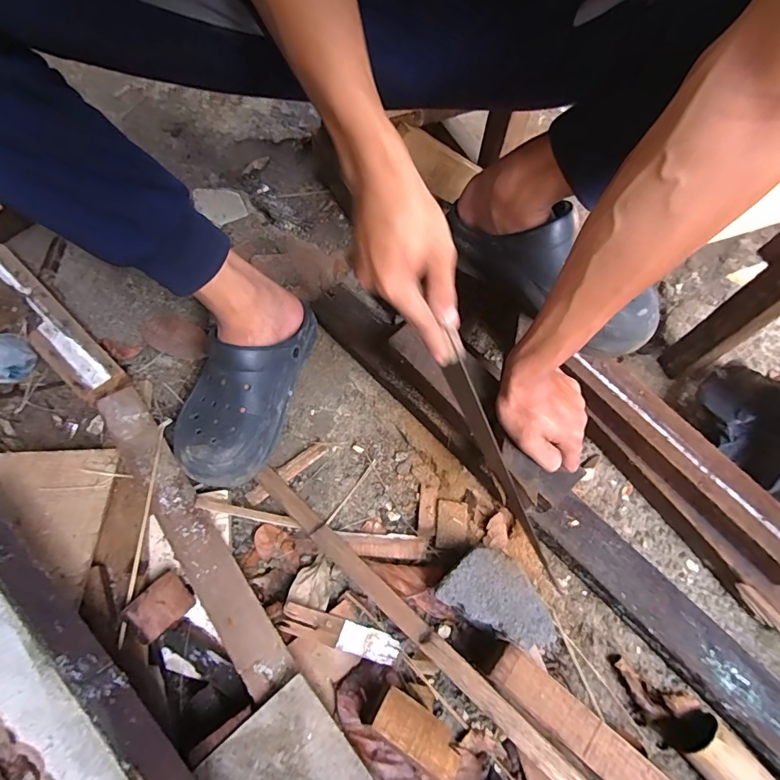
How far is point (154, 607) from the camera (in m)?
0.448
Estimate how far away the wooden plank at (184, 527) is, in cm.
48.4
